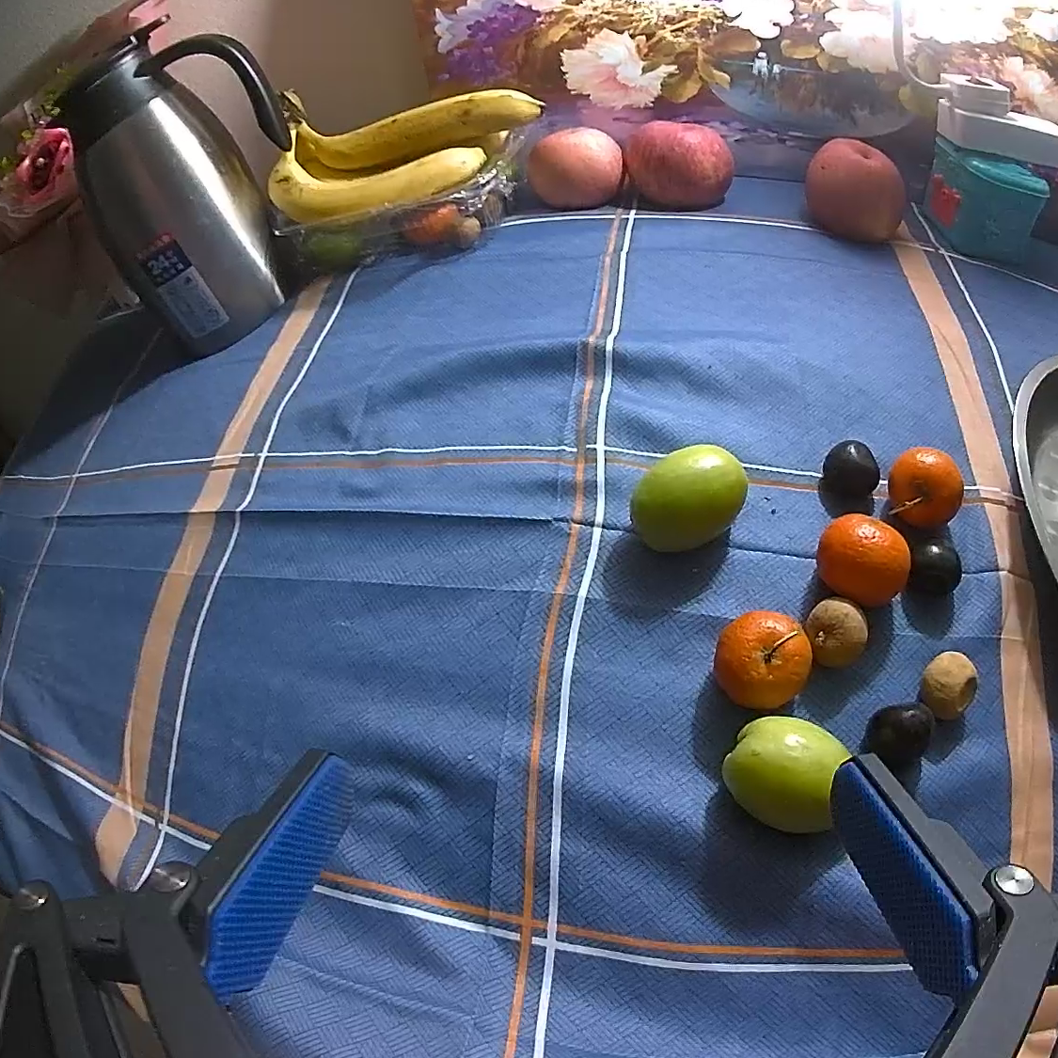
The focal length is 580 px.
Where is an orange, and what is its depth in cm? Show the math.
Location: (762, 663)
Opposite edges: (751, 707), (774, 612)
Size in pixels = √((774 − 751)² + (707 − 612)²) = 98 px
Real size ≈ 3.6 cm
Distance = focal length × real size ÷ size in pixels = 580 × 3.6 ÷ 98 = 21.3 cm
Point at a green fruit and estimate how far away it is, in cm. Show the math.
Location: (688, 497)
Opposite edges: (632, 526), (743, 471)
Size in pixels = √((743 − 632)² + (526 − 471)²) = 124 px
Real size ≈ 5.1 cm
Distance = focal length × real size ÷ size in pixels = 580 × 5.1 ÷ 124 = 23.9 cm
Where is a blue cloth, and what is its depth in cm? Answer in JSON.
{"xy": [412, 582], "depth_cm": 25.4}
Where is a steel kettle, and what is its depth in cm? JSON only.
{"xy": [177, 205], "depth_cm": 25.5}
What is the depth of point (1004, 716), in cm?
19.8
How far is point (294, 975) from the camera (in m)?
0.179
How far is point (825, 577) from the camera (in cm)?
21.7
